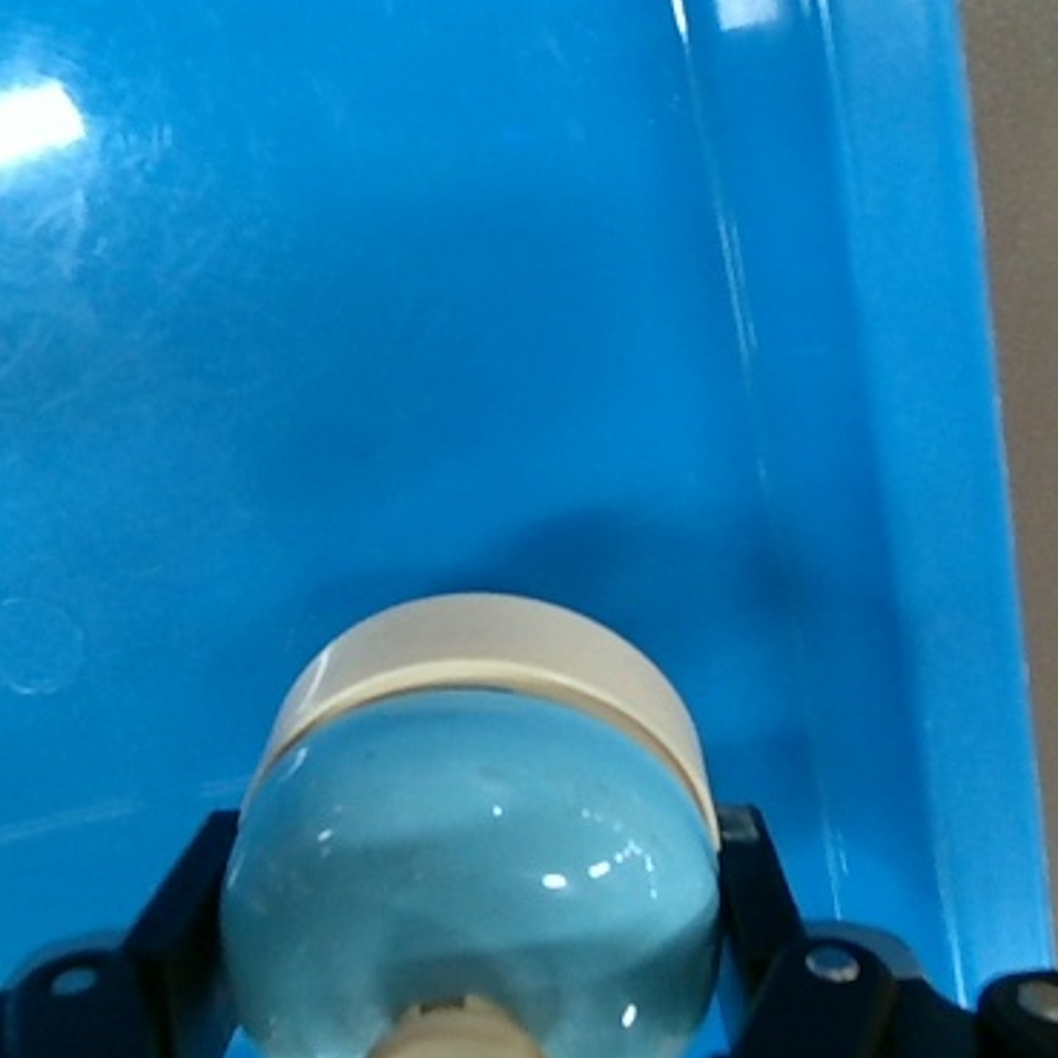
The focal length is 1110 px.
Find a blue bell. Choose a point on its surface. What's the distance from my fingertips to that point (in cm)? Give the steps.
Where the fingertips would meet: pixel (481, 853), depth ≈ 16.4 cm
Blue bell: pixel (477, 861), depth ≈ 11.2 cm
Ahead = object depth − fingertip depth = 11.2 − 16.4 = -5.2 cm
Right of the fingertips ≈ 0.3 cm
Down from the fingertips ≈ -1.8 cm
Total distance = √(ahead² + right² + down²) = √((-5.2)² + 0.3² + (-1.8)²) = 5.5 cm
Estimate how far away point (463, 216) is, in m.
0.15
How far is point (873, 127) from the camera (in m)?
0.12
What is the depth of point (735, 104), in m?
0.14
